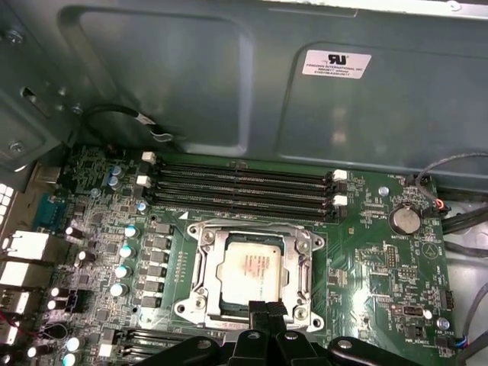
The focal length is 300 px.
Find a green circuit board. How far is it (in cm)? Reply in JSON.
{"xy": [374, 271], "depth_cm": 21.9}
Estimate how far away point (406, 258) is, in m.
0.223
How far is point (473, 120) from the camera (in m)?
0.176
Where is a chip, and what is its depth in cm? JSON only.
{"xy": [252, 267], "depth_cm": 21.2}
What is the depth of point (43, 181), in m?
0.214
